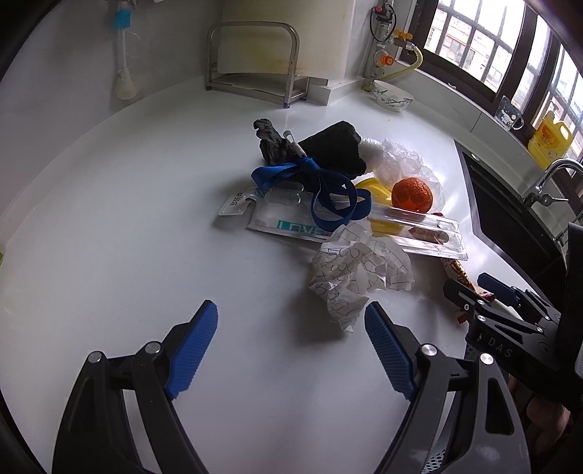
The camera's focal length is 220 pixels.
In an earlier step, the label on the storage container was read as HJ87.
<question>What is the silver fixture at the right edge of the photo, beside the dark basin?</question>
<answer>A faucet.</answer>
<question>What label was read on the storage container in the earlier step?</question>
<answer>The label on the storage container was read as HJ87.</answer>
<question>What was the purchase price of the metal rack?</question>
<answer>The photo cannot show that.</answer>
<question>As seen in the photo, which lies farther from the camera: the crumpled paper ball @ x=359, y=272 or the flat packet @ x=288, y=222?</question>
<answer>The flat packet, by depth.</answer>
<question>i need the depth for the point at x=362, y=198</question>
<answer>Maybe 7.1 inches.</answer>
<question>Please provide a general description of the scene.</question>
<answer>A pale countertop holds a pile of assorted items, including crumpled material, clear plastic and dark fabric. Black robotic gripper parts with blue tips extend into view from the bottom and right edges. A dark sink and a window are visible on the right-hand side.</answer>
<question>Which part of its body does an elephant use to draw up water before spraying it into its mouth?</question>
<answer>An elephant uses its trunk to draw up water.</answer>
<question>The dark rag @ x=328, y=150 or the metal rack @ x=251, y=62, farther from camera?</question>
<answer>The metal rack, it's more distant.</answer>
